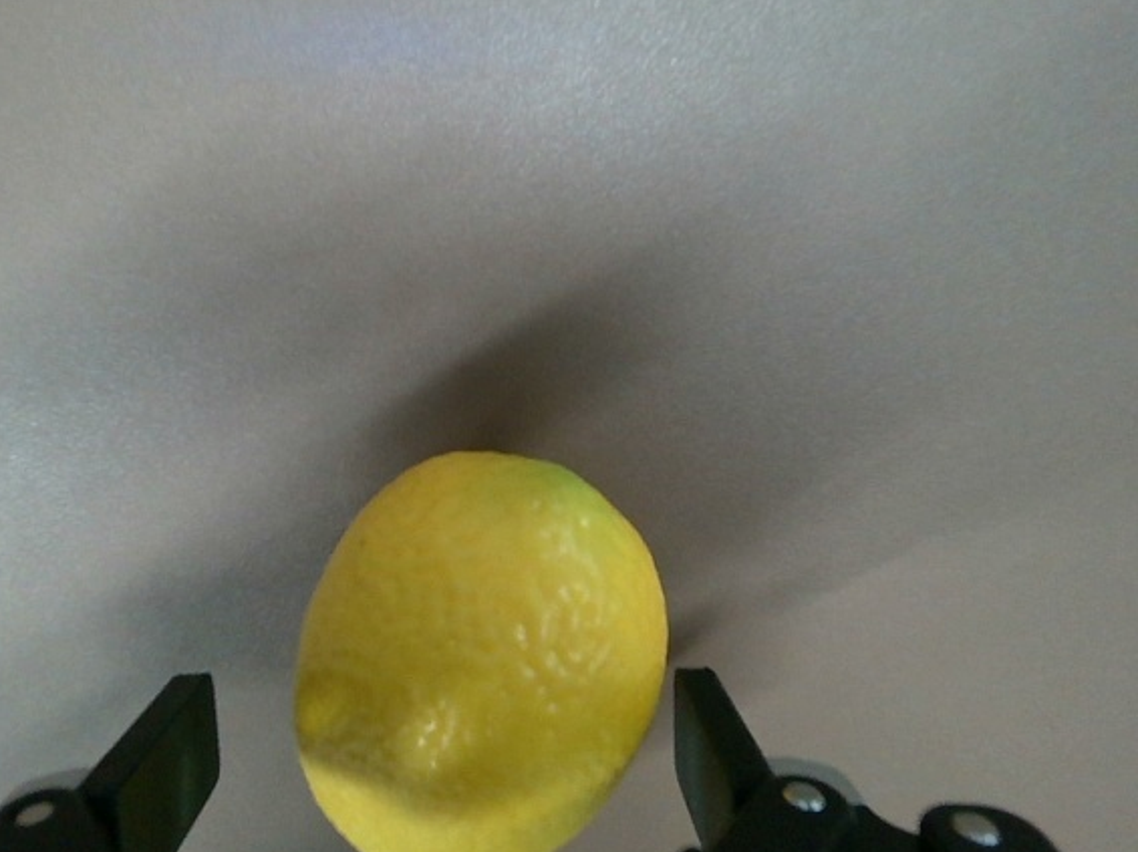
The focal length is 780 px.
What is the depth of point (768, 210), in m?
0.152
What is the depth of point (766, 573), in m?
0.173
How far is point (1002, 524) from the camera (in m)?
0.169
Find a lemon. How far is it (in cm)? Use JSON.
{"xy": [482, 657], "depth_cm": 11.7}
